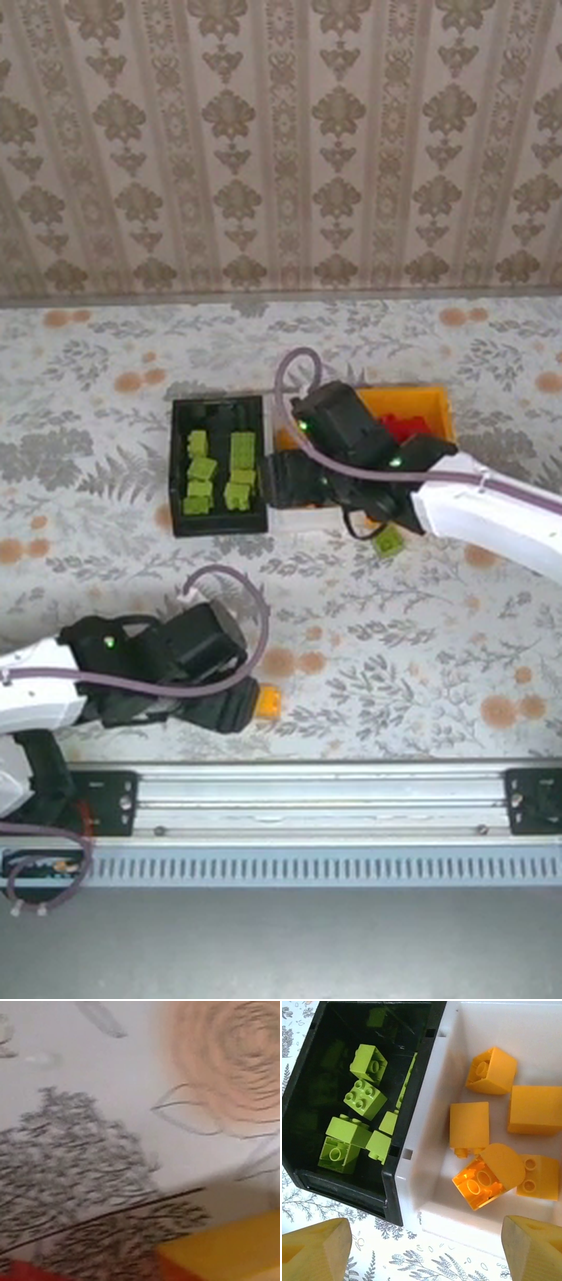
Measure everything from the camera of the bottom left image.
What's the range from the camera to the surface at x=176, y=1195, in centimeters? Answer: 12.5
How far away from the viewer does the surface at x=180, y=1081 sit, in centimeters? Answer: 12.5
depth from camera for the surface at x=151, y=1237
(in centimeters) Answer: 12.4
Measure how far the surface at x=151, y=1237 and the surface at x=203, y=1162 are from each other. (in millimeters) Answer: 20
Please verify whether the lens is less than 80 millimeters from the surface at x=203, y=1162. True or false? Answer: False.
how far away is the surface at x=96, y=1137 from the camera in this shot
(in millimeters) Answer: 120
